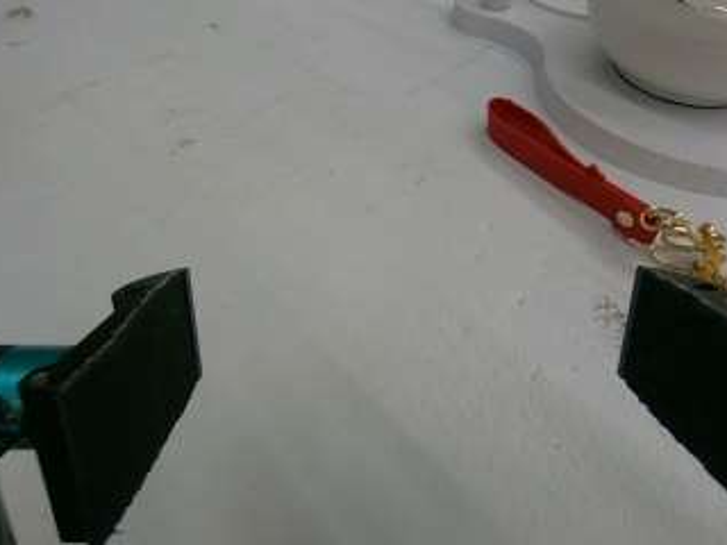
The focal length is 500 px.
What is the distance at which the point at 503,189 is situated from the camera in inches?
9.38

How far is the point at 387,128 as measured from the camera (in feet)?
0.887

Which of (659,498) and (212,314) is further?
(212,314)

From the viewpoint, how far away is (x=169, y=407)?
85 millimetres

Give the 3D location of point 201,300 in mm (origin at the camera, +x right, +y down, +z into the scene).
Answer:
(-64, 11, 192)

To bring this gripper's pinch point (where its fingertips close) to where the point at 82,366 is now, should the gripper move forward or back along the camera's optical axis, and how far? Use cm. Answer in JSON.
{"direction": "back", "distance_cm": 4.8}

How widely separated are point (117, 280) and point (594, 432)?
185mm

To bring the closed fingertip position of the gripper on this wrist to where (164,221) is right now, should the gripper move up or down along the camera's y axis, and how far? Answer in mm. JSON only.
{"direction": "up", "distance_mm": 29}

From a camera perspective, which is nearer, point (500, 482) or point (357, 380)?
point (500, 482)

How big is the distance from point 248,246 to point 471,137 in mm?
135

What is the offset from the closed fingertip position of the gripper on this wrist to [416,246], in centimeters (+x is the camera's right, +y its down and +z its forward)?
(1.6, -1.8, 10.0)

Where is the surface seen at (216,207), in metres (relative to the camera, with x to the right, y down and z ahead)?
(-0.067, -0.030, 0.226)

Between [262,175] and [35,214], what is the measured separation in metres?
0.105

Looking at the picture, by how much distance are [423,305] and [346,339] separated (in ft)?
0.110

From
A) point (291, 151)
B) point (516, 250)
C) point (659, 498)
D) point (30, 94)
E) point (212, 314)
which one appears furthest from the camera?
point (30, 94)

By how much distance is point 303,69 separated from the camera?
0.310m

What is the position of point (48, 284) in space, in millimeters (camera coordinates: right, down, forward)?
(-127, 5, 196)

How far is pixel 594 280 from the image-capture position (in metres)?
0.201

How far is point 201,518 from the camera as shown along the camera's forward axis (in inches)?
5.56

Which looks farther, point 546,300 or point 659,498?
point 546,300

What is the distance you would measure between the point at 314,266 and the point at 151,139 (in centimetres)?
12.9

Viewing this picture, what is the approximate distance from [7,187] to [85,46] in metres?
0.151

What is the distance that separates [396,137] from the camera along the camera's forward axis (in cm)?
26.4

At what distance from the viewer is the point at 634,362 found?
0.095 m

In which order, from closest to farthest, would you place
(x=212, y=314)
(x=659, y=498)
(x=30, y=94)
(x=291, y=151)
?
(x=659, y=498) → (x=212, y=314) → (x=291, y=151) → (x=30, y=94)

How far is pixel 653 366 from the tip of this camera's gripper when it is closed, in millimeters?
52

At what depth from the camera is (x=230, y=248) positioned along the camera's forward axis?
0.686 ft
